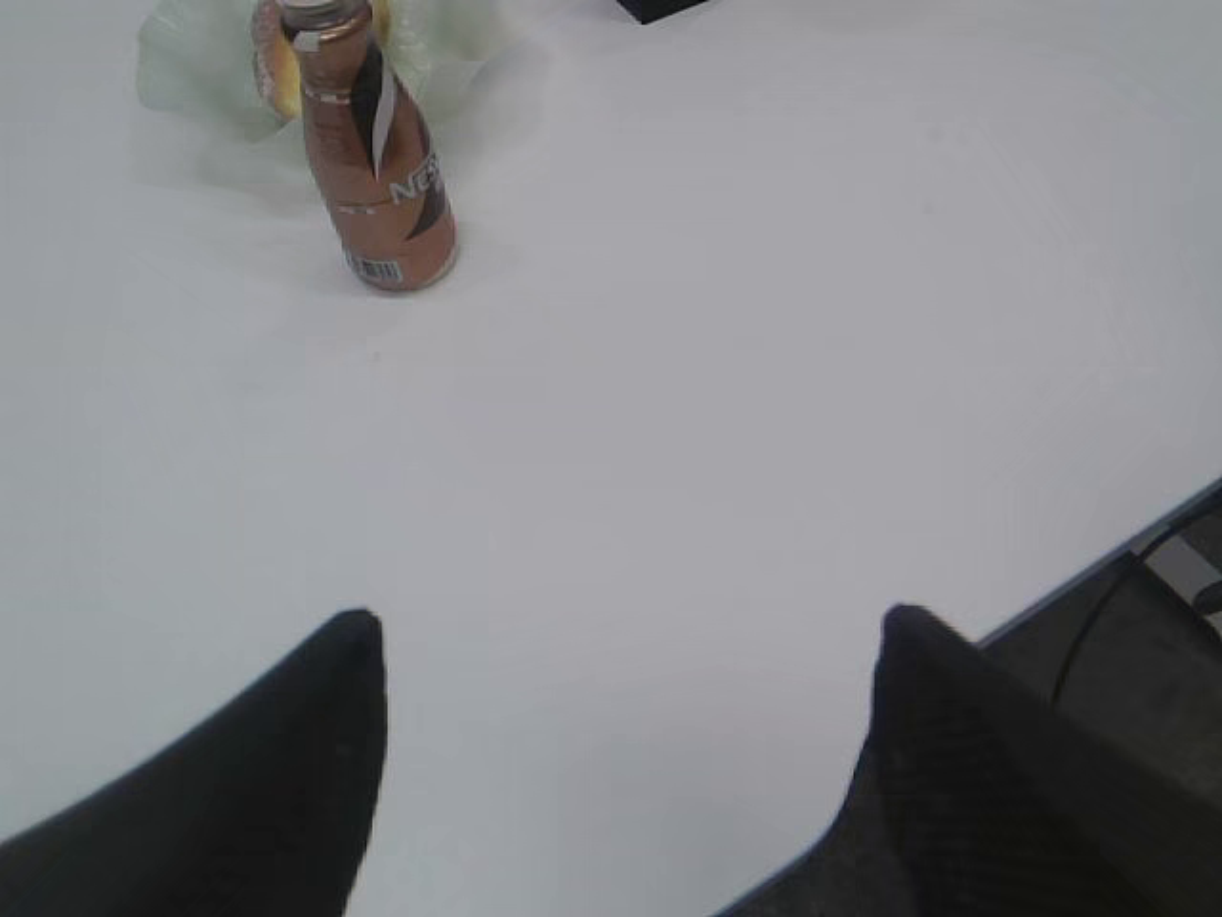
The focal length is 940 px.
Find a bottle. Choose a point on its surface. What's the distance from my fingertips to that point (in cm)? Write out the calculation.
Where the fingertips would meet: pixel (629, 674), depth ≈ 12.0 cm
Bottle: pixel (371, 151), depth ≈ 41.2 cm
Ahead = object depth - fingertip depth = 41.2 - 12.0 = 29.2 cm
Right of the fingertips ≈ -10.7 cm
Down from the fingertips ≈ -15.2 cm
Straight-line distance = √(ahead² + right² + down²) = √(29.2² + (-10.7)² + (-15.2)²) = 34.6 cm
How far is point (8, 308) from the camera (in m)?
0.496
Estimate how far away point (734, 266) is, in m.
0.471
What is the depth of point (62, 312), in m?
0.490
